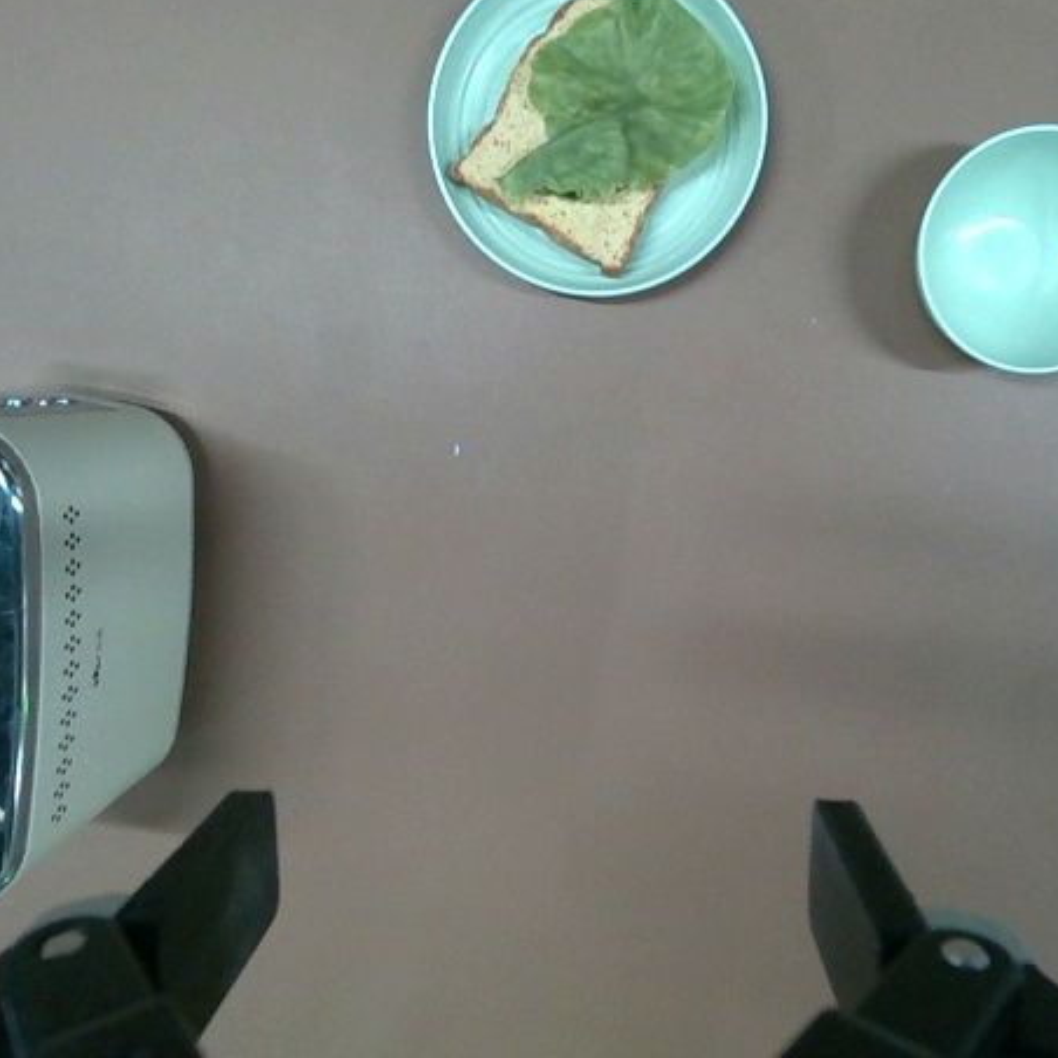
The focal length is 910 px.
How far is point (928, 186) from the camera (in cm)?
54.8
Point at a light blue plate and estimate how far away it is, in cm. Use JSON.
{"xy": [701, 204], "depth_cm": 54.5}
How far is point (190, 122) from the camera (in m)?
0.559
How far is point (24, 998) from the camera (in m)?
0.095
